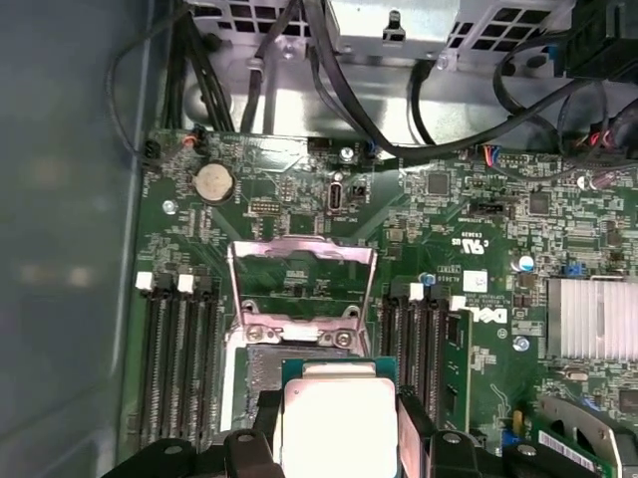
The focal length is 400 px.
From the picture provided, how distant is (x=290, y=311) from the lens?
212mm

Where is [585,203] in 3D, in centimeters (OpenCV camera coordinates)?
(15.2, -2.2, 22.2)

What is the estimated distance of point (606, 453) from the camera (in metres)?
0.147

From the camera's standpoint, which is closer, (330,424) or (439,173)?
(330,424)

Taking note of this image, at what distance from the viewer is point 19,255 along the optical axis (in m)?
0.130

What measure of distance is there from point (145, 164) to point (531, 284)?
0.216 meters

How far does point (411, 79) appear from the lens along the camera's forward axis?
23.8 centimetres

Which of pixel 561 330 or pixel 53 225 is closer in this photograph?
pixel 53 225

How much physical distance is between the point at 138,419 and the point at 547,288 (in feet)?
0.756

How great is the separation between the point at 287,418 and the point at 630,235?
0.214m

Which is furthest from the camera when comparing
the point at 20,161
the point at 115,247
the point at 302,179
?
the point at 302,179

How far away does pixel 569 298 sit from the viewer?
20.7 cm

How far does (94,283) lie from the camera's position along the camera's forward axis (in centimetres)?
17.8

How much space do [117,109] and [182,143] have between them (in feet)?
0.111

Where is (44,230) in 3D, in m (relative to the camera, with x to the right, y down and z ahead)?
(-0.099, -0.005, 0.142)

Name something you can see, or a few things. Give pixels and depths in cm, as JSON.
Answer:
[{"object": "cpu cover", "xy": [299, 248], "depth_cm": 16.1}]

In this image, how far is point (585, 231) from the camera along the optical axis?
0.723ft

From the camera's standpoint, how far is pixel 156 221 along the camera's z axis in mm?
214
